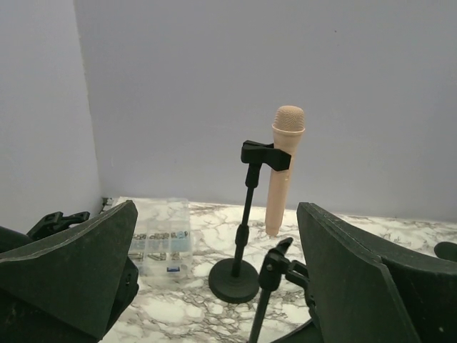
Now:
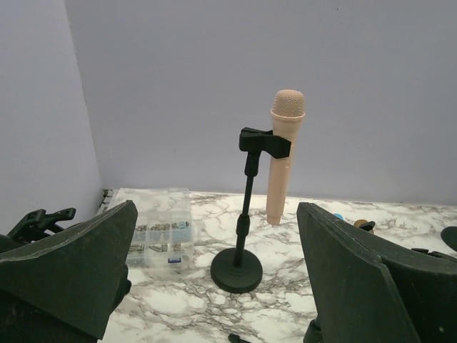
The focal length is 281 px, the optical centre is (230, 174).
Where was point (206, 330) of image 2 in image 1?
[204, 339]
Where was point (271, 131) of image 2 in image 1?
[272, 145]
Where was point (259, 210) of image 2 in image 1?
[257, 222]
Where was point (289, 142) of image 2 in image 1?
[289, 155]
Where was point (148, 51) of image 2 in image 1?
[153, 64]
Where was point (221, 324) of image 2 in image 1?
[219, 334]
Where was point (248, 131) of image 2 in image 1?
[250, 144]
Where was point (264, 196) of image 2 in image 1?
[262, 208]
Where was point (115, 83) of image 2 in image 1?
[120, 94]
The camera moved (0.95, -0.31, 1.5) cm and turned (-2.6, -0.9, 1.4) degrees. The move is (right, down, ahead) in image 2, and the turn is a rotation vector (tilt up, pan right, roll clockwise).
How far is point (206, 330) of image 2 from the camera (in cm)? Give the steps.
Same point in image 1: (204, 339)
Lens distortion: small
With the camera's turn undone = (204, 339) rotated by (2.6, 0.9, -1.4) degrees = (213, 323)
Shift in x = 213 - 206 = 7 px, too small to triangulate
Estimated depth: about 47.9 cm
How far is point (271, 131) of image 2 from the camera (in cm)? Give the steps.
Same point in image 1: (272, 145)
Lens distortion: small
With the camera's turn undone = (272, 145) rotated by (2.6, 0.9, -1.4) degrees = (276, 131)
Shift in x = 276 - 271 = 5 px, too small to triangulate
Estimated depth: about 43.7 cm
